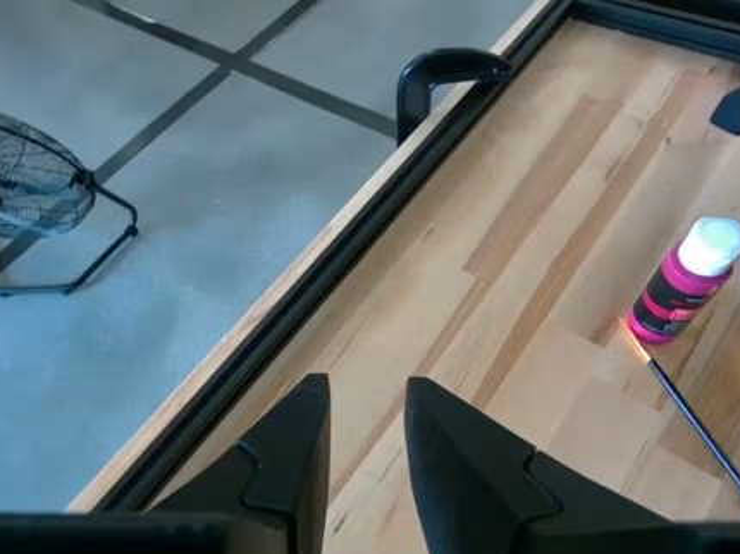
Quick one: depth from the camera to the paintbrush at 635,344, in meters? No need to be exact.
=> Roughly 0.37 m
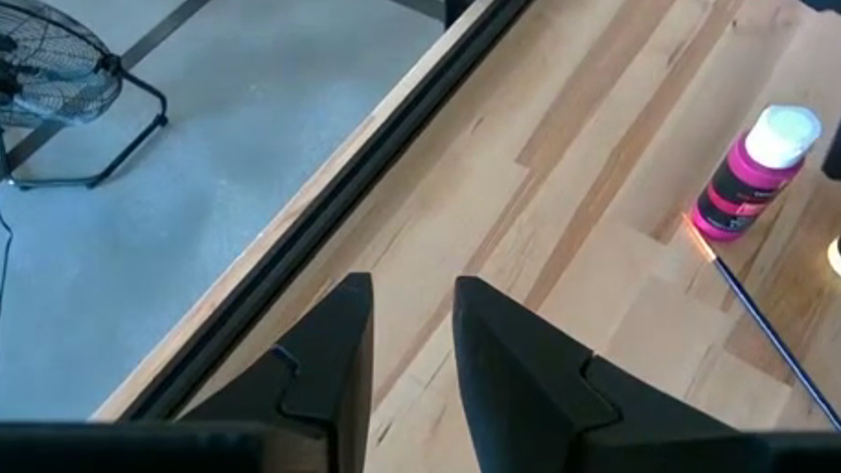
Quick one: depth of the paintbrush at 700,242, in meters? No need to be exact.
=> Roughly 0.37 m
